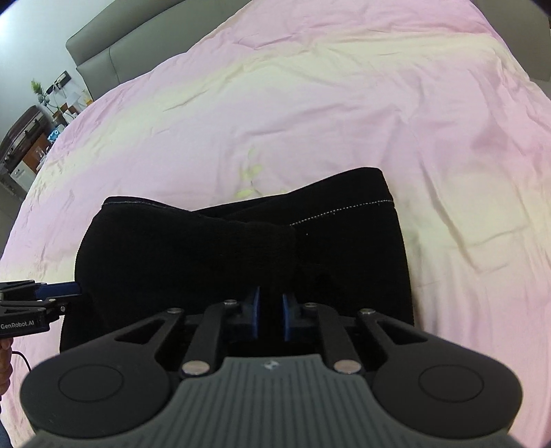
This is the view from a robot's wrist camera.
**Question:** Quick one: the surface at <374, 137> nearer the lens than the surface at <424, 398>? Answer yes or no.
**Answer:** no

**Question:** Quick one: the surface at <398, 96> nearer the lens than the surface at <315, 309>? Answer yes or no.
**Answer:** no

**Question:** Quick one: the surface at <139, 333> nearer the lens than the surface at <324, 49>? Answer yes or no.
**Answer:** yes

